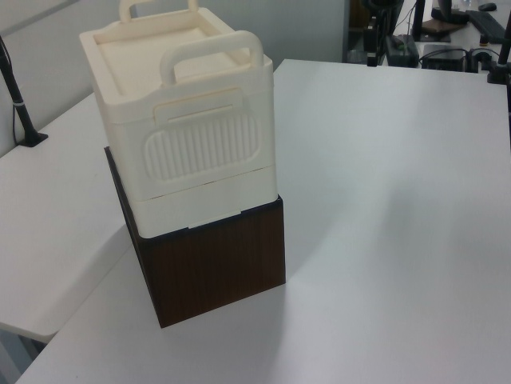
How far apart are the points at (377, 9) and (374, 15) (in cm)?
1.4
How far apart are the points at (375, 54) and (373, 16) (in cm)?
8.1
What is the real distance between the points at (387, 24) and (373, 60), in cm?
7.9
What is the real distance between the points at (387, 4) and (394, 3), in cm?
1.5
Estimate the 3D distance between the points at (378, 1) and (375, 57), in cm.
12.0
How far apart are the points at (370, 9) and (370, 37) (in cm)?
5.3
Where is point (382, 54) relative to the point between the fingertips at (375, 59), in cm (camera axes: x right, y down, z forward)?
1.7, -1.6, 1.1
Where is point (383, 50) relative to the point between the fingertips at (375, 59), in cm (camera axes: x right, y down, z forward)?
1.9, -2.1, 0.5
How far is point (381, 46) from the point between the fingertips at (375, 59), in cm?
3.1
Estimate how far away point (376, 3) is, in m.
0.962
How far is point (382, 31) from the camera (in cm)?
100.4
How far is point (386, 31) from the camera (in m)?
1.053
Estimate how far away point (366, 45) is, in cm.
100.3
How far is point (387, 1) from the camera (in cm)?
95.7
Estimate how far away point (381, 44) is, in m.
1.076
